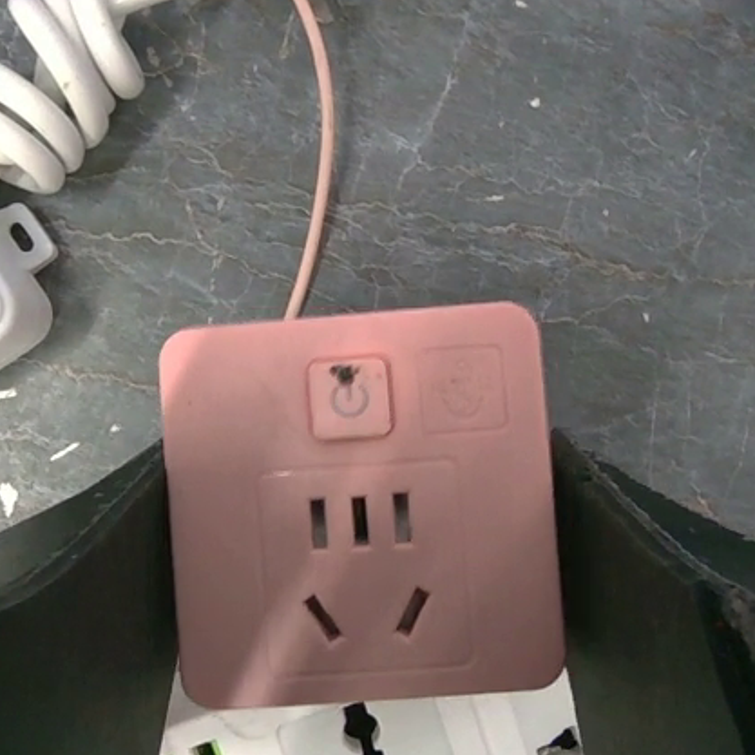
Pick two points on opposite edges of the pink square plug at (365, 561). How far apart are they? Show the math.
Physical size ≈ 5.7 cm
Opposite edges: (346, 316), (376, 699)
Apparent size = sqrt((376 - 346)^2 + (699 - 316)^2) = 384 px
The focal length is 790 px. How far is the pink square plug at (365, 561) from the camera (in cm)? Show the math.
Distance from the camera = focal length * physical size / apparent size = 790 * 5.7 / 384 = 11.7 cm
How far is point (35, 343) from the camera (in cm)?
18.0
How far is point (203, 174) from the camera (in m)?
0.194
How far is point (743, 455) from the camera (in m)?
0.208
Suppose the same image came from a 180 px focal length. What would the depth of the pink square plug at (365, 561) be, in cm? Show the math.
Distance from the camera = focal length * physical size / apparent size = 180 * 5.7 / 384 = 2.7 cm
